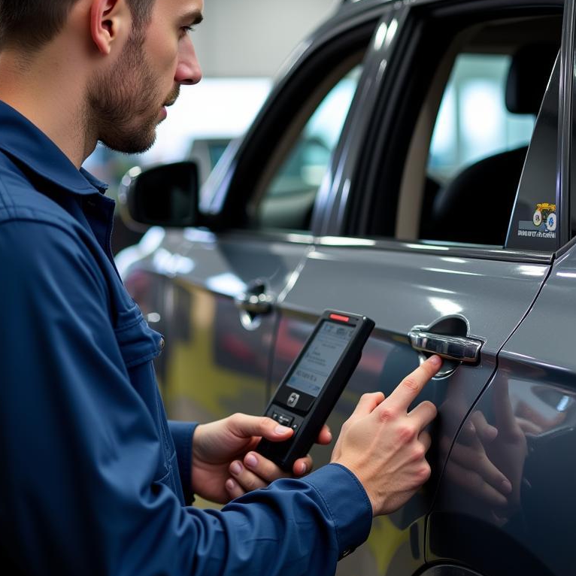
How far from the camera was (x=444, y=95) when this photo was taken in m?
2.13

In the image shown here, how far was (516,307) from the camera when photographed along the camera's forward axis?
4.50 feet

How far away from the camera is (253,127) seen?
106 inches

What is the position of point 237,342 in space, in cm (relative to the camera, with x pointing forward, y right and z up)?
(225, -12, -12)

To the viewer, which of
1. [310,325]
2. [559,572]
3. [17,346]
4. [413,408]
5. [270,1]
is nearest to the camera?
[17,346]

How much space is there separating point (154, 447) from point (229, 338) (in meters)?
1.20

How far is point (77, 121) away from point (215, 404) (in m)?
1.26

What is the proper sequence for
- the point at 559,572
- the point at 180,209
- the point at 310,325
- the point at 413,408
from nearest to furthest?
the point at 559,572, the point at 413,408, the point at 310,325, the point at 180,209

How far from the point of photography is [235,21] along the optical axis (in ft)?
45.9

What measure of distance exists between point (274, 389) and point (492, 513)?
779mm

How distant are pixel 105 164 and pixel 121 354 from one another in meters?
13.5

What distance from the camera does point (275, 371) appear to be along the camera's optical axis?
2.02 meters

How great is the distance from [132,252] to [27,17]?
2.29 m

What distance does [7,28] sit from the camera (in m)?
1.23

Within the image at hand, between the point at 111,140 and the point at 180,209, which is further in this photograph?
the point at 180,209

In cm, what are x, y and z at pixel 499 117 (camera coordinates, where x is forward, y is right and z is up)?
(1362, 292, 235)

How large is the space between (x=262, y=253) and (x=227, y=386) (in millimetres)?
325

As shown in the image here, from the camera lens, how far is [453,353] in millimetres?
1394

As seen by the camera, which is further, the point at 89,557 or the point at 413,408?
the point at 413,408

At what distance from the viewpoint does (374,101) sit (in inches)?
81.4

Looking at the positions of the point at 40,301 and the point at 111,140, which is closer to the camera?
the point at 40,301

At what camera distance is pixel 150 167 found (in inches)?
107

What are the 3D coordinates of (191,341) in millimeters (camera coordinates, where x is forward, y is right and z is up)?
(2601, -253, -139)
